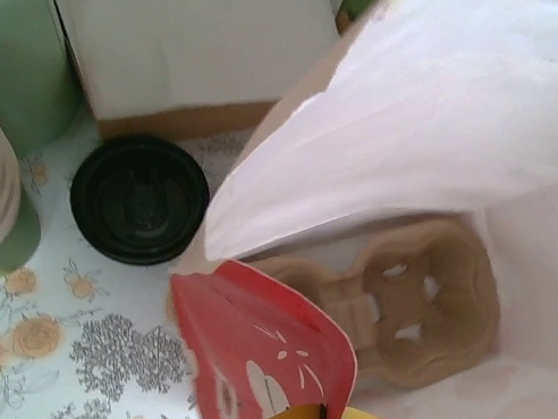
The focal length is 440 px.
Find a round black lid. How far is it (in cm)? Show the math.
Position in the image: (140, 191)
Edges: (109, 257), (167, 141)
Size in the image = √((167 − 109)² + (257 − 141)²) = 130 px
Physical size ≈ 9.1 cm
Distance from the camera = focal length × physical size / size in the image = 440 × 9.1 / 130 = 30.8 cm
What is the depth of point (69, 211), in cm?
31.8
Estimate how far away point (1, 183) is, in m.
0.191
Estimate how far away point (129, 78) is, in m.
0.302
